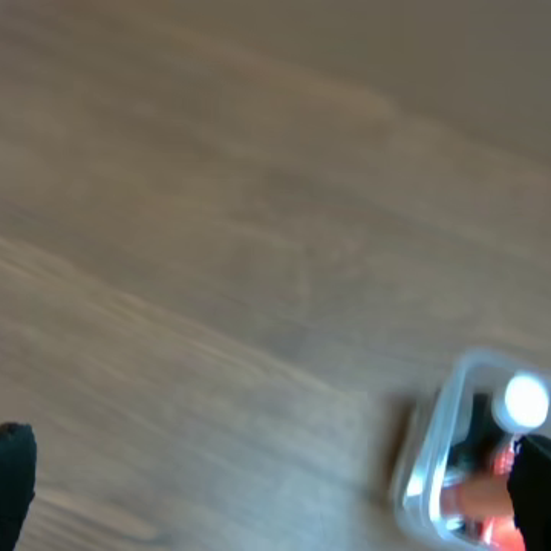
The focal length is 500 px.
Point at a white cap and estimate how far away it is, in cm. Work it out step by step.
Position in the image: (519, 406)
Endpoints: (501, 425), (543, 385)
Size in pixels = sqrt((543 - 501)^2 + (425 - 385)^2) = 58 px
True size ≈ 3.8 cm
Depth = focal length * true size / size in pixels = 500 * 3.8 / 58 = 32.8 cm
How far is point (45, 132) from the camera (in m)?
0.523
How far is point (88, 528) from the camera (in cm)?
35.9
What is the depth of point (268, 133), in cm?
56.1
